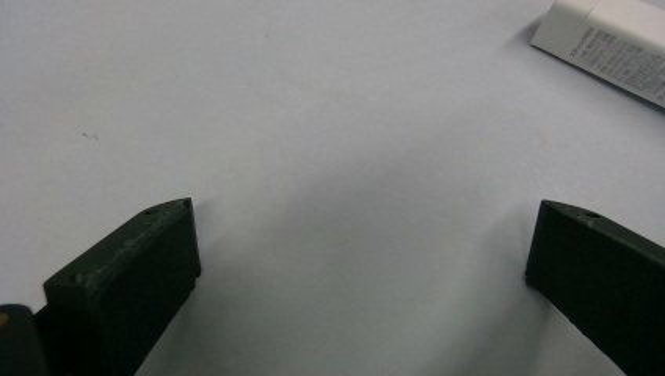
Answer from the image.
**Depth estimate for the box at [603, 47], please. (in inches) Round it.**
5 in

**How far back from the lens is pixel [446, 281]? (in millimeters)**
97 mm

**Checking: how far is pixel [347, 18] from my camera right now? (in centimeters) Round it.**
15 cm

